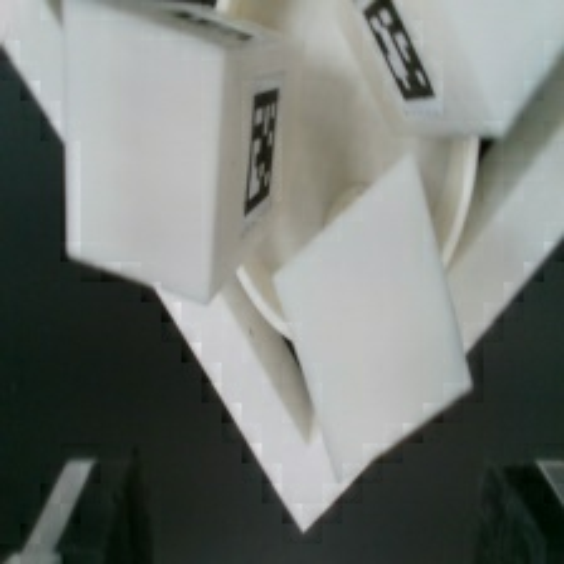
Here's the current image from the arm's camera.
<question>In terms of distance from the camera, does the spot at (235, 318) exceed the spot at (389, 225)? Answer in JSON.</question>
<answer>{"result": true}</answer>
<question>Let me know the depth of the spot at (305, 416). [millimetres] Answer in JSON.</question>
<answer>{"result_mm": 191}</answer>
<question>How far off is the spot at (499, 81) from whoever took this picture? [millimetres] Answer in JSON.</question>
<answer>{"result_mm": 83}</answer>
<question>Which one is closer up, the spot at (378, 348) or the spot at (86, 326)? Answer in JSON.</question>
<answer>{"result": "spot at (378, 348)"}</answer>
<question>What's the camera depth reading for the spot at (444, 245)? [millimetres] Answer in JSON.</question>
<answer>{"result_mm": 156}</answer>
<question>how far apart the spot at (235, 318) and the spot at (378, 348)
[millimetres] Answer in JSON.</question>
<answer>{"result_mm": 89}</answer>
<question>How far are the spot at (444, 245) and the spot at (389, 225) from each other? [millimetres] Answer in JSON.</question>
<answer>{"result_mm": 77}</answer>
